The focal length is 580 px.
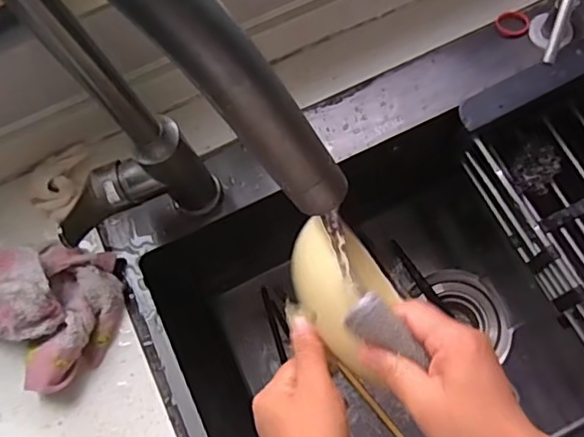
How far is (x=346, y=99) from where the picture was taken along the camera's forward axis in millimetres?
592

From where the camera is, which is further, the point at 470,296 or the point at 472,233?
the point at 472,233

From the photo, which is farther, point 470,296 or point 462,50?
point 470,296

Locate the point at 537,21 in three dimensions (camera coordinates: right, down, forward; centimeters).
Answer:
(26.0, -20.7, 59.6)

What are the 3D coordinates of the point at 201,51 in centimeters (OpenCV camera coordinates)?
(-2.6, -4.9, 17.2)

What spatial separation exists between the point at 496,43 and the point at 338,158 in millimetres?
211

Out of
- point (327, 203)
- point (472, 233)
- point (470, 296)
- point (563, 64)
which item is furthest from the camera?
point (472, 233)

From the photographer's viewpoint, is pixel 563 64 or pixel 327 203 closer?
pixel 327 203

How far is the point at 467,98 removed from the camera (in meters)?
0.58

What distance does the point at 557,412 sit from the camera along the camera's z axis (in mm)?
804

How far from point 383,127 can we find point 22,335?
37.7 centimetres

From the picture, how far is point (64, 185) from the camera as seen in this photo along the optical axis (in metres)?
0.58

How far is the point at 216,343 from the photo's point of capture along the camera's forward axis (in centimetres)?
70.4

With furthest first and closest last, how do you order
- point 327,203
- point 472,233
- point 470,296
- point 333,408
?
point 472,233
point 470,296
point 333,408
point 327,203

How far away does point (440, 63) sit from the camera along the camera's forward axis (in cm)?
60.0

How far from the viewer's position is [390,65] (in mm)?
600

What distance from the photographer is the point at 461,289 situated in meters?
0.73

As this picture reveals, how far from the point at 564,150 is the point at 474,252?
0.25 meters

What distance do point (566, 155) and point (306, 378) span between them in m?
0.41

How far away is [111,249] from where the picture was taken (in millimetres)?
567

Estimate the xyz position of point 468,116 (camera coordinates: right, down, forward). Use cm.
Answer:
(17.7, -10.2, 57.0)

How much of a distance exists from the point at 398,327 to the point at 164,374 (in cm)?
24.6

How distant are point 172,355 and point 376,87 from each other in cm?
32.9
